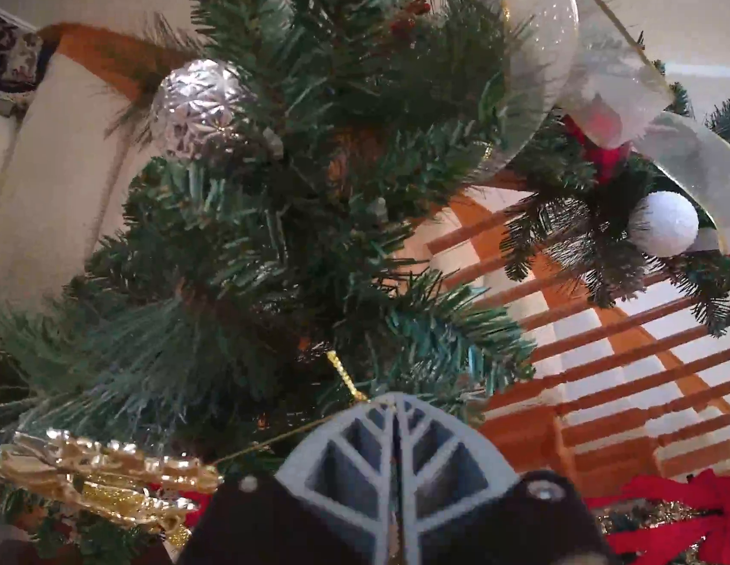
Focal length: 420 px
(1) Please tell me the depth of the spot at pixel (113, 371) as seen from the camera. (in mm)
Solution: 215 millimetres
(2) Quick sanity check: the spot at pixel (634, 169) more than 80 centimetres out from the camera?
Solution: No
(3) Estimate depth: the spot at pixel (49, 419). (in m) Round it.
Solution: 0.21 metres
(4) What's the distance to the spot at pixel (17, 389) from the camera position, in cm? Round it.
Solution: 41 centimetres
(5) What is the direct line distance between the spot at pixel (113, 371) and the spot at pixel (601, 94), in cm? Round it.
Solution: 34 centimetres
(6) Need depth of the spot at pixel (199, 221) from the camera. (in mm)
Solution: 183 millimetres
